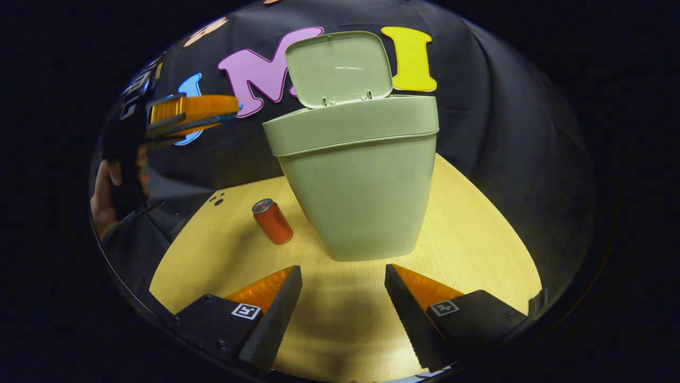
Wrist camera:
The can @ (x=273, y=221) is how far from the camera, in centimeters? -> The camera is 36.3 centimeters from the can @ (x=273, y=221).
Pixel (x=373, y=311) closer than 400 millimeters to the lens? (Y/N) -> Y
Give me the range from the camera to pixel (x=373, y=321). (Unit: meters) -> Roughly 0.197 meters from the viewpoint.
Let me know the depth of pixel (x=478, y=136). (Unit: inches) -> Roughly 19.5 inches from the viewpoint.
